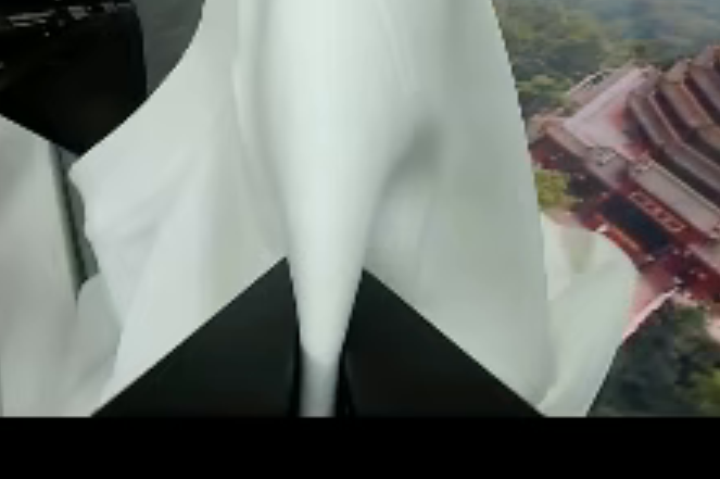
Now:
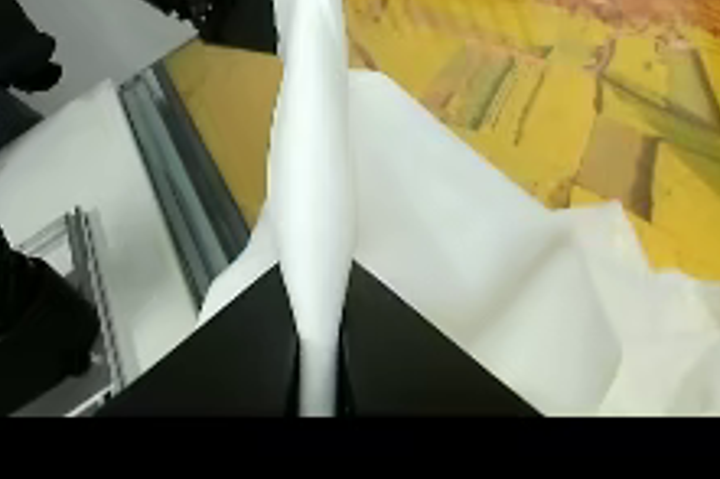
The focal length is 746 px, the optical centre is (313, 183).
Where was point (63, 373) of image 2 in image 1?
out of view
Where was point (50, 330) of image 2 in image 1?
out of view
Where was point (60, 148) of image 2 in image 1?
out of view
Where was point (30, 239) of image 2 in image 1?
out of view
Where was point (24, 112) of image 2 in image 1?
out of view
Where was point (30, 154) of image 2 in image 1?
out of view
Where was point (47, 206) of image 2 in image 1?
out of view
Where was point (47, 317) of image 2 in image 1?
out of view
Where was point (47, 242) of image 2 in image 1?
out of view
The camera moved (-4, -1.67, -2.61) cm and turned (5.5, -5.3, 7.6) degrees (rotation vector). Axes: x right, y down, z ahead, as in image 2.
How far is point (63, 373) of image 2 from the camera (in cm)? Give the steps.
Match in image 1: out of view, so can't triangulate
Depth by eye ≈ 67.1 cm
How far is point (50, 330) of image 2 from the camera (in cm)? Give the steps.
Match in image 1: out of view, so can't triangulate
Depth by eye ≈ 65.6 cm
